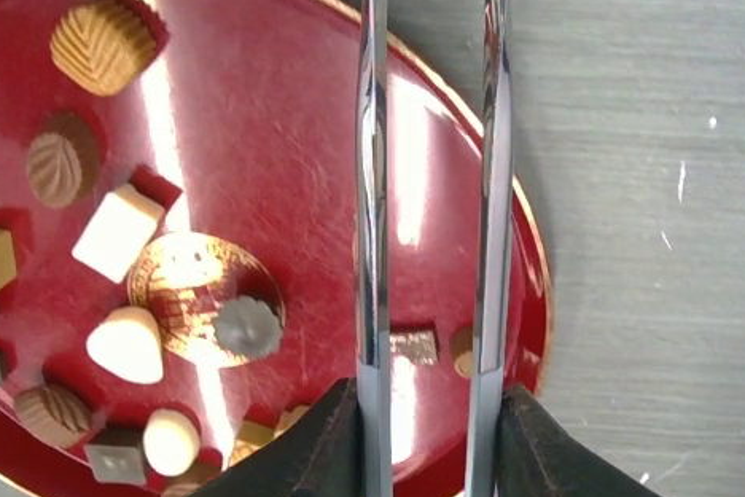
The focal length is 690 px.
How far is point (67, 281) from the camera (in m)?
0.30
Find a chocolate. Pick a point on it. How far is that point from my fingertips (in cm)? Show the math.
Where the fingertips would meet: at (426, 393), depth ≈ 14.9 cm
Chocolate: at (53, 411), depth ≈ 32.5 cm
Forward = object depth − fingertip depth = 32.5 − 14.9 = 17.6 cm
Right of the fingertips ≈ -18.1 cm
Down from the fingertips ≈ 3.1 cm
Total distance = √(forward² + right² + down²) = √(17.6² + (-18.1)² + 3.1²) = 25.4 cm
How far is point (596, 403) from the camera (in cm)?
33.9
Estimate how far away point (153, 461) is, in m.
0.35
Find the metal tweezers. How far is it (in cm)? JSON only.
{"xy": [371, 90], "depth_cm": 11.9}
